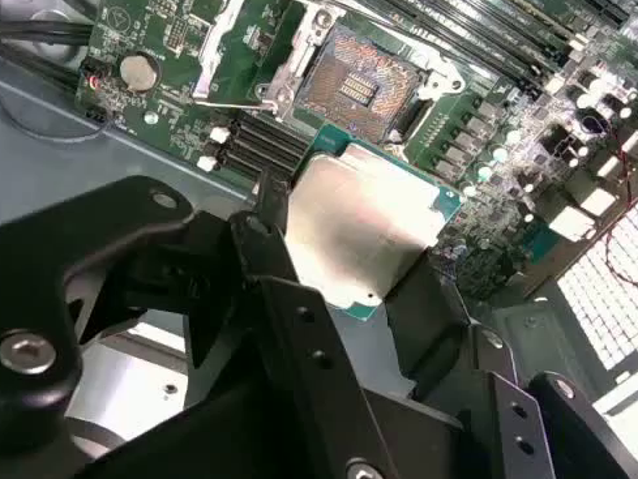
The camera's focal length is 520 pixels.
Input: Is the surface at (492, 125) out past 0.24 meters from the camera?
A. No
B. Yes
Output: B.
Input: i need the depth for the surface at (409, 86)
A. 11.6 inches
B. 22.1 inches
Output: A.
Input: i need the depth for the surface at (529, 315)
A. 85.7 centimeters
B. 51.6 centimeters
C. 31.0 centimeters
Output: C.
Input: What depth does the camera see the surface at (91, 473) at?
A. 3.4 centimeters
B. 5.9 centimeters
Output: B.
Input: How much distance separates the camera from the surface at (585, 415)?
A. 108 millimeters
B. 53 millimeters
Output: A.
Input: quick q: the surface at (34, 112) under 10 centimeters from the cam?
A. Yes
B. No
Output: B.
